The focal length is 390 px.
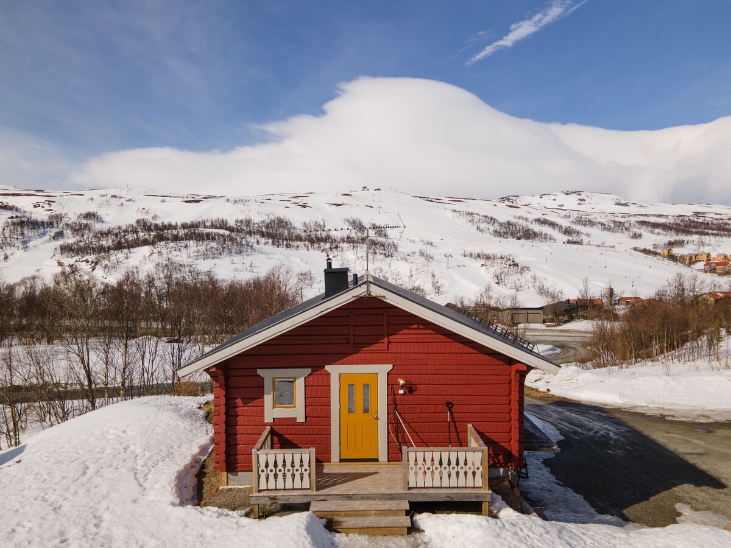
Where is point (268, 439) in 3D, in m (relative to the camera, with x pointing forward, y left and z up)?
(9.91, 2.46, -4.23)

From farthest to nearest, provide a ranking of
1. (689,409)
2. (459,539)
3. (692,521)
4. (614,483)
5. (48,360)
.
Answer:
(48,360), (689,409), (614,483), (692,521), (459,539)

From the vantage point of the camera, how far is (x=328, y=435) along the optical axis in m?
10.3

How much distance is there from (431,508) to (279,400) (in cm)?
457

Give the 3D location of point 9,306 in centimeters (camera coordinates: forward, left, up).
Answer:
(4928, 4512, -413)

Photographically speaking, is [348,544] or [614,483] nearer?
[348,544]

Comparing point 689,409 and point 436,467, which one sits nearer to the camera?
point 436,467

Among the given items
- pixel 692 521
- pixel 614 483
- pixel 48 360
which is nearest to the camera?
pixel 692 521

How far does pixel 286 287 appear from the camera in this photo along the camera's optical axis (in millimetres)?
55500

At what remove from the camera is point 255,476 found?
8.62 metres

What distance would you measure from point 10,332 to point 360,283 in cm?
5070

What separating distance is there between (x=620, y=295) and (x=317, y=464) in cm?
7559

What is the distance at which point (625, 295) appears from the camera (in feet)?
230

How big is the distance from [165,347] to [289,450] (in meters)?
36.8

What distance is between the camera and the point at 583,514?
9922mm

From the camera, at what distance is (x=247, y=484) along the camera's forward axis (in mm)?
10375

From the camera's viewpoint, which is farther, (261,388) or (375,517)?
(261,388)

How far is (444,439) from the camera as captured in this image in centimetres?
1039

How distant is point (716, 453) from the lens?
45.4 ft

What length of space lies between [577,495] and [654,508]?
1762 mm

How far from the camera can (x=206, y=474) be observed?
11.5 meters

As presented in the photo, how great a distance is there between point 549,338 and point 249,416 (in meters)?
44.3

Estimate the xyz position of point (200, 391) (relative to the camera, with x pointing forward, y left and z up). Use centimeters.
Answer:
(2456, 1044, -744)
